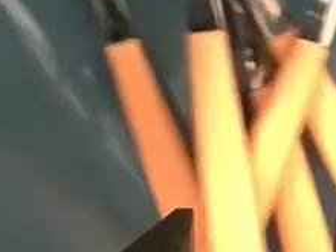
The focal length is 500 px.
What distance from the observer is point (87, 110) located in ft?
0.55

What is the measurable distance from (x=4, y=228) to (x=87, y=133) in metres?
0.06

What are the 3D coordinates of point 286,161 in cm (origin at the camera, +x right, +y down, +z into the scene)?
(3.6, 1.1, 14.6)

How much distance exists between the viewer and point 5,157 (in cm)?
17.9

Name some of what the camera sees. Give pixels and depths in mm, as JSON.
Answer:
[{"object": "orange-handled utensils", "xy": [233, 170], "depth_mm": 138}]

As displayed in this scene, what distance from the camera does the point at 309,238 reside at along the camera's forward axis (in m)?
0.15

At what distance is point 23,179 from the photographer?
18.3 centimetres

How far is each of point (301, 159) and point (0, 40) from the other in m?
0.10

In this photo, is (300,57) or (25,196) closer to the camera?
(300,57)

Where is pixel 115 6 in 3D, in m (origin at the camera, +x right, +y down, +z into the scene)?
(-0.015, -0.035, 0.149)

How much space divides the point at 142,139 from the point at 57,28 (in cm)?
4.3

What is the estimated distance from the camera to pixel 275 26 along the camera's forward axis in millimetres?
141

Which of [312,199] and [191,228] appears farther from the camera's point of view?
[312,199]

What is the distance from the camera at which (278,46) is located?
0.14 metres

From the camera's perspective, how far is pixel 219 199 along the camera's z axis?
139 mm

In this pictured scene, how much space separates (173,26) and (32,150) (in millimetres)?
66

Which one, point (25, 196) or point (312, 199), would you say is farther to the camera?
point (25, 196)

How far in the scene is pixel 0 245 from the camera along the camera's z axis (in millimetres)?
198
